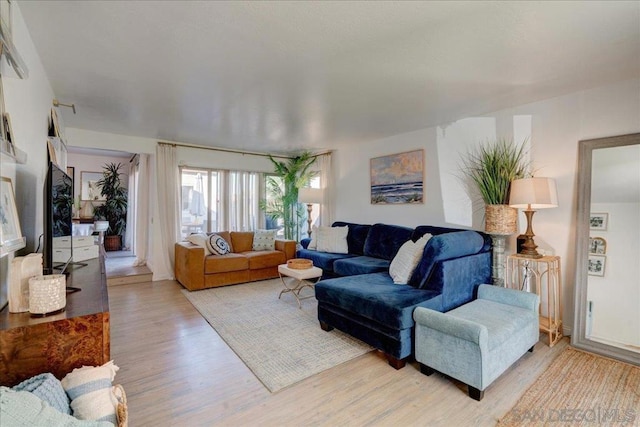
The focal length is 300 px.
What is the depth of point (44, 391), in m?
1.099
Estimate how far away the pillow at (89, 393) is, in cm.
121.1
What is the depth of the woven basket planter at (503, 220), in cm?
293.8
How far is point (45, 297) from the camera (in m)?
1.308
